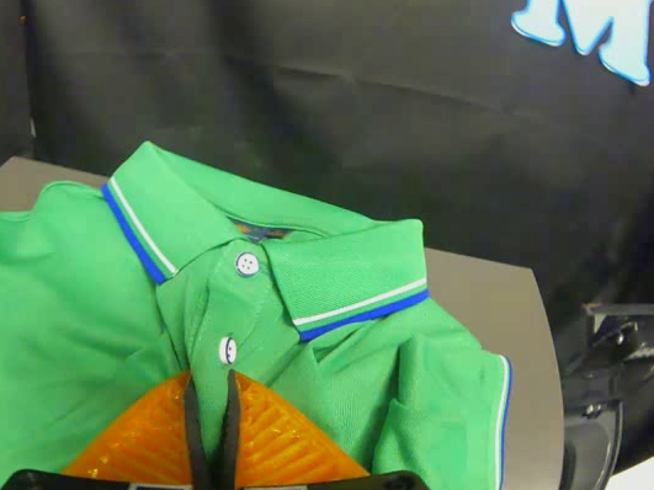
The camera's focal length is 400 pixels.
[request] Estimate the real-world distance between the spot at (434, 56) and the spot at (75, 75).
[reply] 62.8cm
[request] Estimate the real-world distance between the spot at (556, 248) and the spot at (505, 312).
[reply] 87.5cm
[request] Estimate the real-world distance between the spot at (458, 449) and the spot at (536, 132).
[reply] 78.4cm
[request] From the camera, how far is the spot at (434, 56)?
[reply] 62.9cm
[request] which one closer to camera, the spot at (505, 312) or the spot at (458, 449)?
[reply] The spot at (458, 449)
